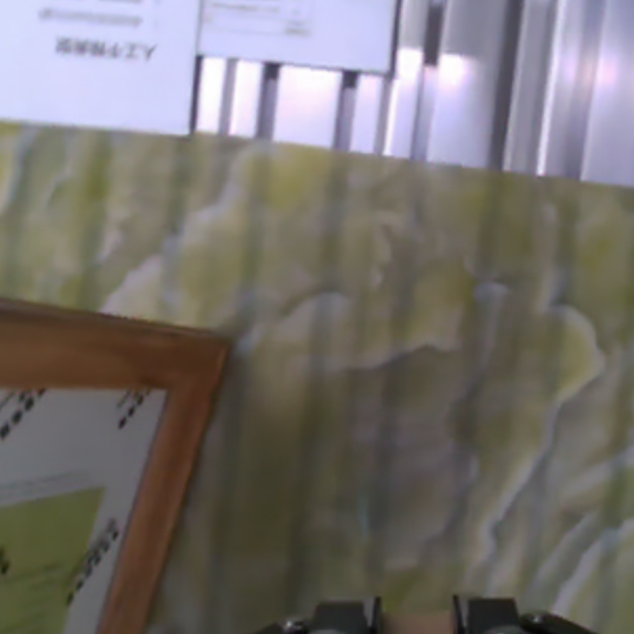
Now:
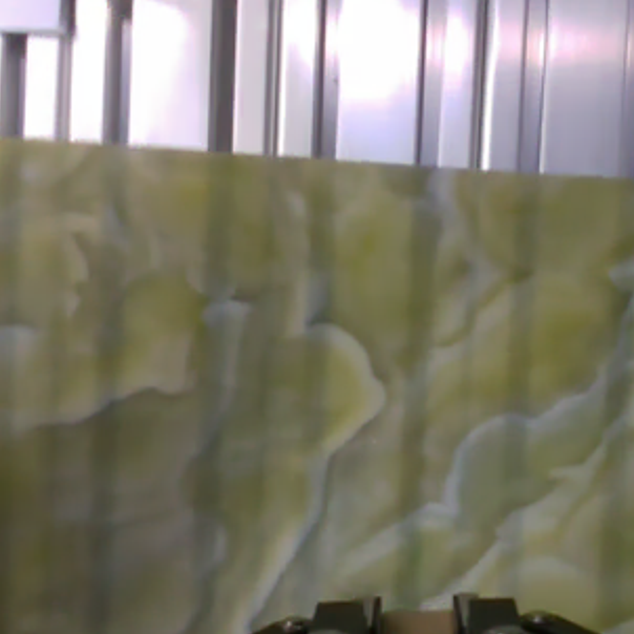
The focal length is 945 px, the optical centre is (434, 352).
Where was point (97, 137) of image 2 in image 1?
[406, 153]
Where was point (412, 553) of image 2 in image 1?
[619, 483]
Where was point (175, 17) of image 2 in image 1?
[470, 65]
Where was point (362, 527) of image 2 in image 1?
[583, 461]
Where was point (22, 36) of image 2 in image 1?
[355, 74]
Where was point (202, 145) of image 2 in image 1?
[482, 164]
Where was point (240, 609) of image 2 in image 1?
[485, 518]
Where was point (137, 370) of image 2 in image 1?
[421, 331]
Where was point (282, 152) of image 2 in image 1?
[542, 172]
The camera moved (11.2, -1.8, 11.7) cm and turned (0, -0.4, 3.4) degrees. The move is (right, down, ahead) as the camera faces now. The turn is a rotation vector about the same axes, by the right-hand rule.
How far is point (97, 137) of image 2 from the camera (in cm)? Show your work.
Match in image 1: (406, 153)
Lens distortion: small
Corrected for the turn = (406, 153) rotated by (0, 0.4, -3.4) degrees = (401, 155)
Shift in x = 401 - 97 = 304 px
Pixels from centre = 401 - 434 = -33 px
Depth = (focal length * move right - pixels from centre * move ahead) / shift = (945 * 11.2 - (-33) * 11.7) / 304 = (10584 - (-386.1)) / 304 = 10970.1 / 304 = 36.1 cm
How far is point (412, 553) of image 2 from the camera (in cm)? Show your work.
Match in image 1: (619, 483)
Lens distortion: small
Corrected for the turn = (619, 483) rotated by (0, 0.4, -3.4) degrees = (633, 472)
Shift in x = 633 - 412 = 221 px
Pixels from centre = 633 - 434 = 199 px
Depth = (focal length * move right - pixels from centre * move ahead) / shift = (945 * 11.2 - 199 * 11.7) / 221 = (10584 - 2328.3) / 221 = 8255.7 / 221 = 37.4 cm
